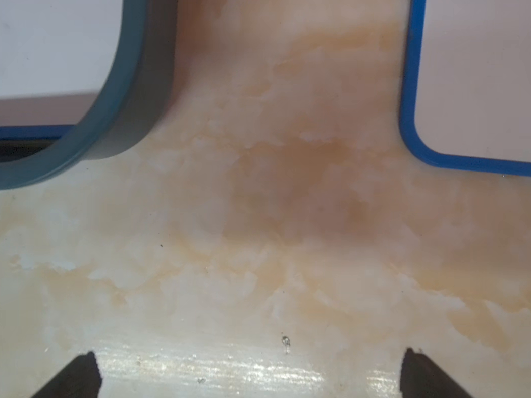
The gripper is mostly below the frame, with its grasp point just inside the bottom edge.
Operator: tell me up or down in the wrist image to point at the box seen at (137, 48)
Use a full sentence.
Robot: In the gripper's camera frame, the direction toward the box seen at (137, 48) is up.
Operator: does the gripper need to shift left to line up with the box seen at (137, 48)
Robot: Yes.
Operator: Would the gripper still be short of the box seen at (137, 48) after advancing 30 mm in the direction it points?
Robot: Yes.
